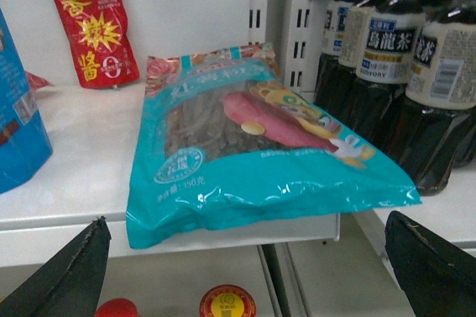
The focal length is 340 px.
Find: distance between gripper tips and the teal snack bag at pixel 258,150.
approximately 16.4 centimeters
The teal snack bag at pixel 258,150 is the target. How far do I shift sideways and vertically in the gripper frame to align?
right 2.5 centimeters; down 5.5 centimeters
